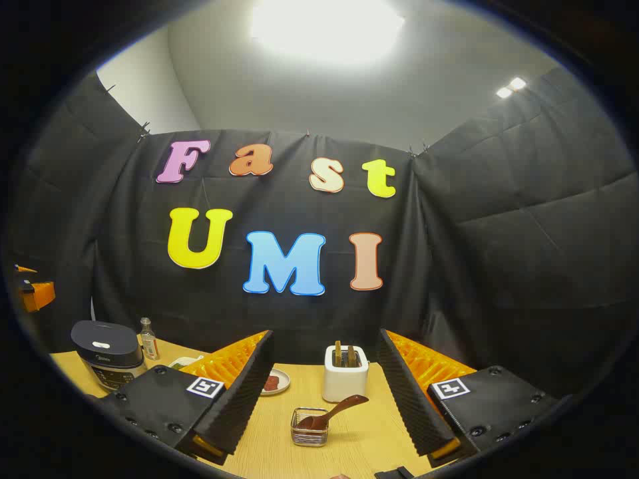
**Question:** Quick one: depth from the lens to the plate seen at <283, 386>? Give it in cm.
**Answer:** 52.9

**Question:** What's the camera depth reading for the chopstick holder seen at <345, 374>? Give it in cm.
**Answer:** 45.3

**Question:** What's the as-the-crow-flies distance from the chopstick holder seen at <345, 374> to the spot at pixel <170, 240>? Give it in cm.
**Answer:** 97.8

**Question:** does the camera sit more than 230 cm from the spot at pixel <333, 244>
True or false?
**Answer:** false

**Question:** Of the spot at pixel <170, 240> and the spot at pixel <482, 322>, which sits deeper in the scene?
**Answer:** spot at pixel <170, 240>

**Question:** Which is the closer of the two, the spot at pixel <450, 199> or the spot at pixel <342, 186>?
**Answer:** spot at pixel <450, 199>

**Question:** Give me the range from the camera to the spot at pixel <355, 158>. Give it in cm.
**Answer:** 121.1

